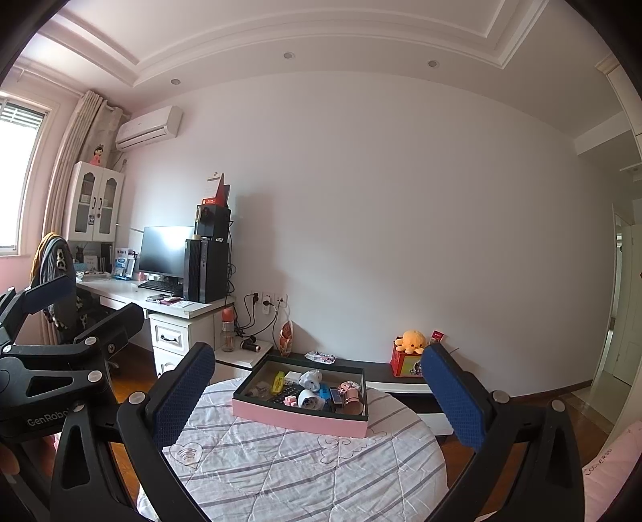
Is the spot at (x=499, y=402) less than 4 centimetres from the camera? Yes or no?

no

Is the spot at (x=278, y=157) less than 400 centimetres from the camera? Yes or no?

yes

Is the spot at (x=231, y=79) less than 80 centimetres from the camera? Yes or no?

no

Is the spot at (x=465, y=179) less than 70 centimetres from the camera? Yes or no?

no

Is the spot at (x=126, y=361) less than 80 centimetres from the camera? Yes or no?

no

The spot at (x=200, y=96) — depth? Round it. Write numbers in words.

one hundred sixty-six centimetres

